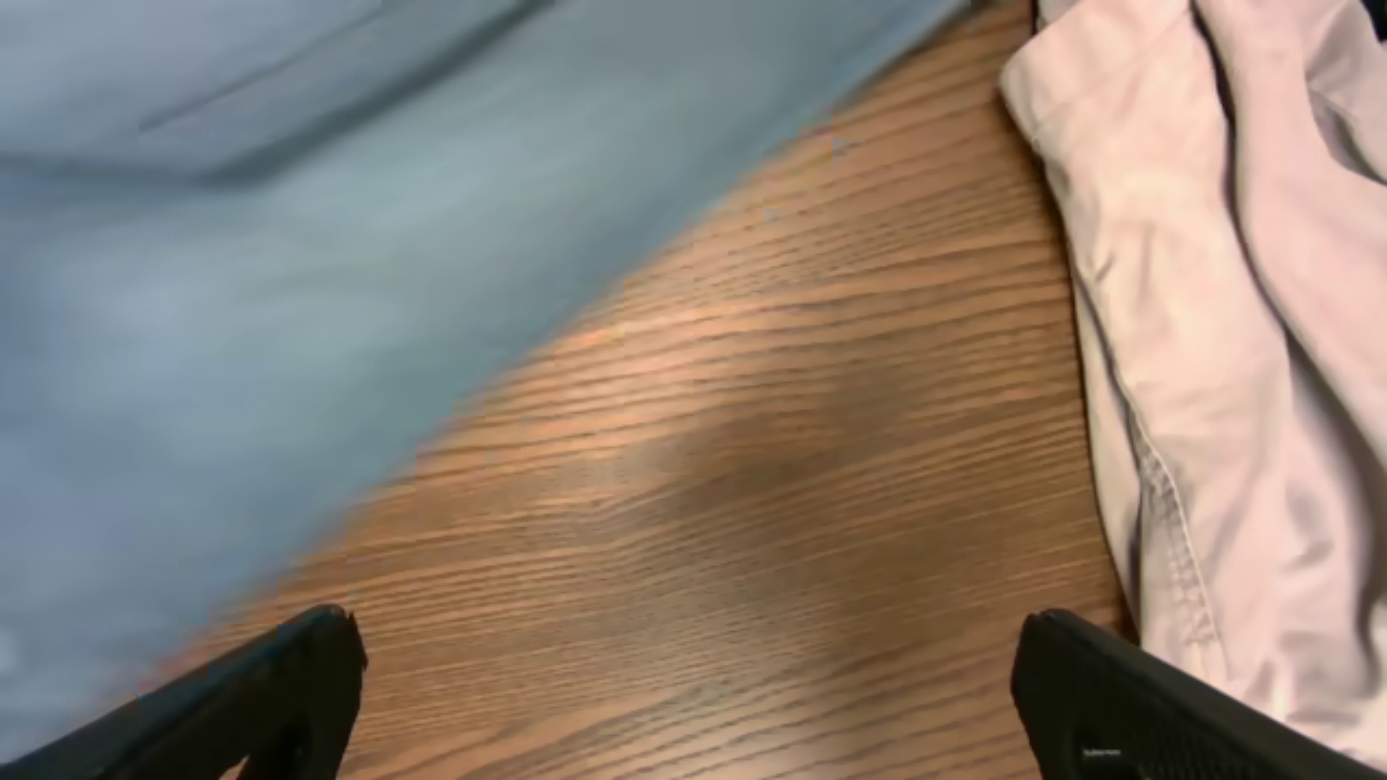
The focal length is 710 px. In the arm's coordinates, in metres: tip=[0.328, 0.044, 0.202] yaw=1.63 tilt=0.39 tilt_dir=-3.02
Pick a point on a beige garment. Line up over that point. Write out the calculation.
Beige garment: at (1206, 131)
Where the gripper would land: (703, 447)
Gap right in the picture ≈ 0.175 m
Gap up in the picture ≈ 0.119 m
Picture right, in the arm's axes = (cos(yaw), sin(yaw)) = (cos(1.63), sin(1.63)) = (-0.059, 0.998)
Picture up, in the arm's axes = (-sin(yaw), cos(yaw)) = (-0.998, -0.059)
Move = gap right · picture right + gap up · picture up = 0.175 · (-0.059, 0.998) + 0.119 · (-0.998, -0.059) = (-0.129, 0.168) m
Target = tip + move = (0.328, 0.044) + (-0.129, 0.168) = (0.199, 0.212) m
Distance to move = √((-0.129)² + 0.168²) = 0.212 m
Lined up already (within 0.02 m)? 0.212 ≥ 0.02, so no
